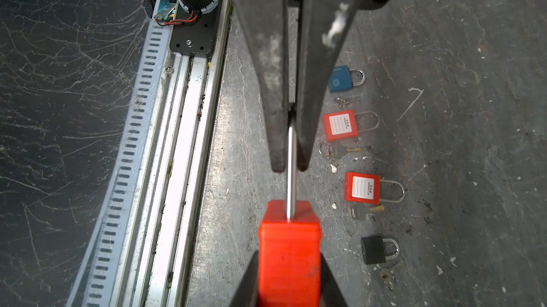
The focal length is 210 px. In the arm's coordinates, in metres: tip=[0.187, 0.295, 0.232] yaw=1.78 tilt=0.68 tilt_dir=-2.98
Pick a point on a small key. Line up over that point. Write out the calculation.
Small key: at (387, 277)
Going straight down, the gripper lands at: (285, 261)
Gap right in the picture ≈ 0.151 m
Gap up in the picture ≈ -0.083 m
Picture right, in the arm's axes = (cos(yaw), sin(yaw)) = (cos(1.78), sin(1.78)) = (-0.208, 0.978)
Picture up, in the arm's axes = (-sin(yaw), cos(yaw)) = (-0.978, -0.208)
Move = gap right × picture right + gap up × picture up = 0.151 × (-0.208, 0.978) + (-0.083) × (-0.978, -0.208) = (0.050, 0.165) m
Goal = tip + move = (0.187, 0.295) + (0.050, 0.165) = (0.237, 0.460) m
Distance to move = √(0.050² + 0.165²) = 0.172 m
Lined up already (within 0.02 m)? 0.172 ≥ 0.02, so no
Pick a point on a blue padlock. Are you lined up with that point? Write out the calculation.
Blue padlock: at (341, 83)
Going straight down, the gripper lands at: (285, 261)
Gap right in the picture ≈ 0.097 m
Gap up in the picture ≈ 0.185 m
Picture right, in the arm's axes = (cos(yaw), sin(yaw)) = (cos(1.78), sin(1.78)) = (-0.208, 0.978)
Picture up, in the arm's axes = (-sin(yaw), cos(yaw)) = (-0.978, -0.208)
Move = gap right × picture right + gap up × picture up = 0.097 × (-0.208, 0.978) + 0.185 × (-0.978, -0.208) = (-0.201, 0.056) m
Goal = tip + move = (0.187, 0.295) + (-0.201, 0.056) = (-0.014, 0.351) m
Distance to move = √((-0.201)² + 0.056²) = 0.209 m
Lined up (within 0.02 m)? 0.209 ≥ 0.02, so no
